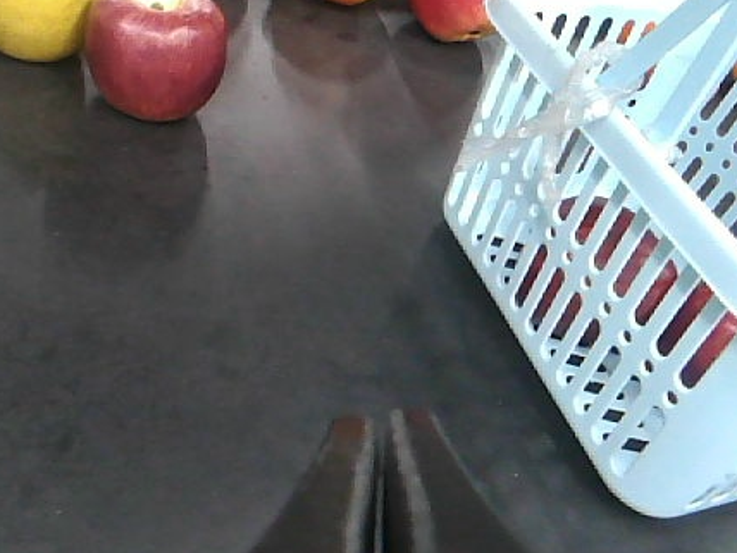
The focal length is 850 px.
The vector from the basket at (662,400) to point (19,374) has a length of 269 mm.
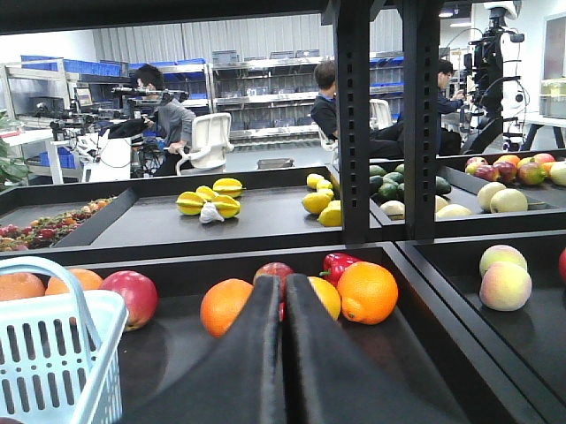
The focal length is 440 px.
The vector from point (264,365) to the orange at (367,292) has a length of 623 mm.
